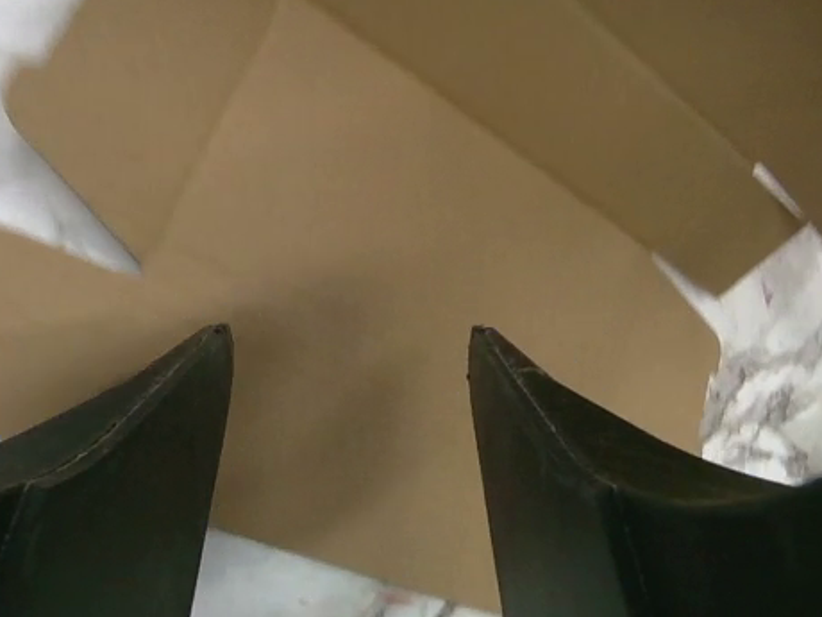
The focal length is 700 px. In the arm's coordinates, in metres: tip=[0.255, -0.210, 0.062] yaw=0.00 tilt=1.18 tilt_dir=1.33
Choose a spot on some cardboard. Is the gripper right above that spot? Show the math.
Cardboard: pixel (522, 68)
Where the gripper would land: (264, 363)
Error right in the picture ≈ 0.073 m
Error up in the picture ≈ 0.094 m
Picture right, in the arm's axes = (cos(yaw), sin(yaw)) = (cos(0.00), sin(0.00)) = (1.000, 0.000)
Picture up, in the arm's axes = (-sin(yaw), cos(yaw)) = (0.000, 1.000)
Move = error right × picture right + error up × picture up = 0.073 × (1.000, 0.000) + 0.094 × (0.000, 1.000) = (0.073, 0.094) m
Target = tip + move = (0.255, -0.210) + (0.073, 0.094) = (0.328, -0.116) m
Length of the move = √(0.073² + 0.094²) = 0.119 m
Lined up (within 0.02 m)? 0.119 ≥ 0.02, so no
